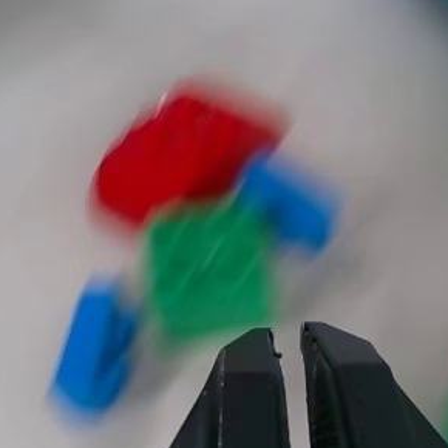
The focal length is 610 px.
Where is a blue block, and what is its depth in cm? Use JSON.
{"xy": [300, 207], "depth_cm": 17.7}
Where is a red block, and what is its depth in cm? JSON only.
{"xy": [186, 150], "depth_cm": 18.4}
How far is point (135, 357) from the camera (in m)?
0.182
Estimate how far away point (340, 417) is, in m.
0.071
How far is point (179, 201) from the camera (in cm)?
17.8
